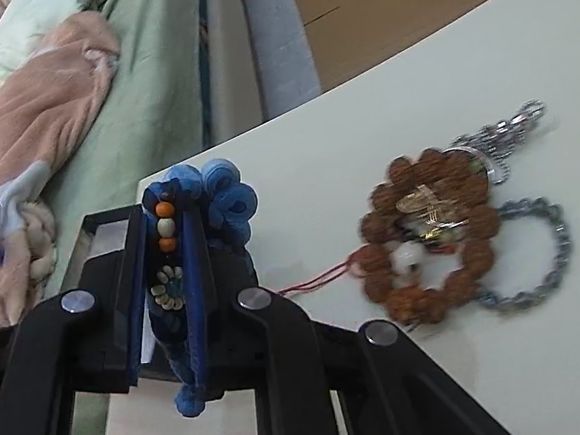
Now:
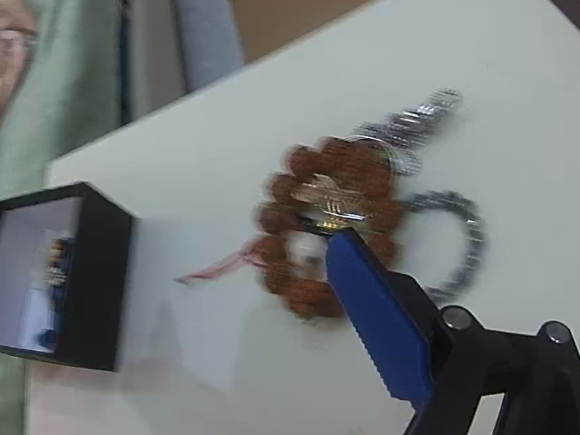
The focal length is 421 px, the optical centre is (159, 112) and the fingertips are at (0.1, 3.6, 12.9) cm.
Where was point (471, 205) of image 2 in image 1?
[559, 210]
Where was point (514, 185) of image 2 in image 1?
out of view
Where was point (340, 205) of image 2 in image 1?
[438, 215]
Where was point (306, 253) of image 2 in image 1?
[409, 261]
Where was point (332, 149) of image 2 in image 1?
[433, 160]
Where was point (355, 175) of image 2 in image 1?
[454, 185]
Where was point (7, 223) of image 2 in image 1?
[101, 238]
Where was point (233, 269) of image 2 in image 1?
[332, 280]
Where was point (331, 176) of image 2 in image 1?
[431, 187]
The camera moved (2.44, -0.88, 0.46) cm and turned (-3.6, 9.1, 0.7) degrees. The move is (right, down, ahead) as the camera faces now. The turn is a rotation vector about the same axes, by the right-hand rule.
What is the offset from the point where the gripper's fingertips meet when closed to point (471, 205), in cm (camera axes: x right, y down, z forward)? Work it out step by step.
Match in image 1: (559, 210)
Lens distortion: too large to triangulate
Depth: about 17.0 cm
Right of the camera: about 16.2 cm
Down from the camera: about 4.8 cm
Offset = (right, down, depth) - fingertips = (16.2, 4.8, 17.0) - (0.1, 3.6, 12.9) = (16.1, 1.2, 4.1) cm
Between the fingers? no
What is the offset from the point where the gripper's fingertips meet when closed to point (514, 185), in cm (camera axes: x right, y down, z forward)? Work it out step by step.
Match in image 1: out of view, so can't triangulate
Depth: about 15.8 cm
Right of the camera: about 18.6 cm
Down from the camera: about 3.8 cm
Offset = (right, down, depth) - fingertips = (18.6, 3.8, 15.8) - (0.1, 3.6, 12.9) = (18.5, 0.2, 2.9) cm
Between the fingers? no
